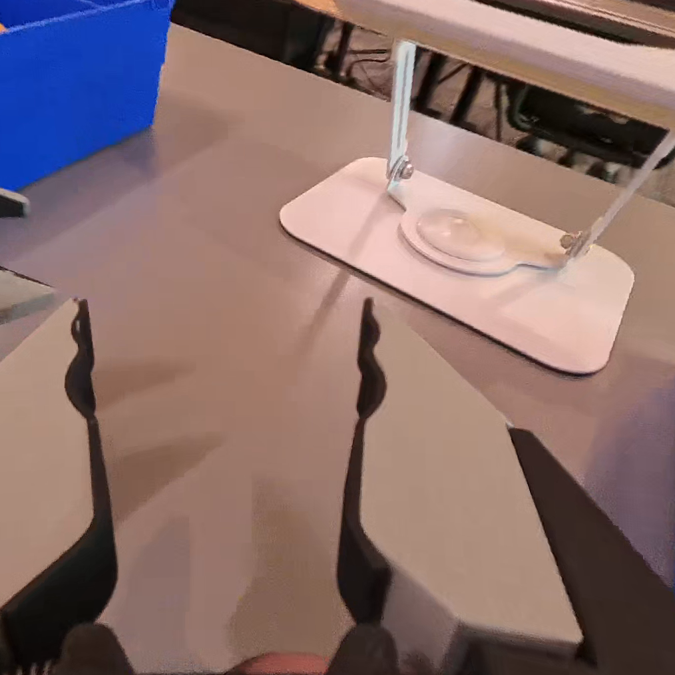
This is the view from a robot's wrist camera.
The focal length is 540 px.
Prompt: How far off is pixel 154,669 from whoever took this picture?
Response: Pixel 154,669 sits about 16.5 cm away.

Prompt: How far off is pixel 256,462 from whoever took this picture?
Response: Pixel 256,462 sits about 23.4 cm away.

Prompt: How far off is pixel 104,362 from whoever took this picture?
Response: Pixel 104,362 sits about 25.0 cm away.

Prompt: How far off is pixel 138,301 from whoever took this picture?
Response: Pixel 138,301 sits about 28.8 cm away.

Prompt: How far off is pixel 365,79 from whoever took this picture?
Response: Pixel 365,79 sits about 294.6 cm away.

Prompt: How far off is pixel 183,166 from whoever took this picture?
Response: Pixel 183,166 sits about 41.1 cm away.

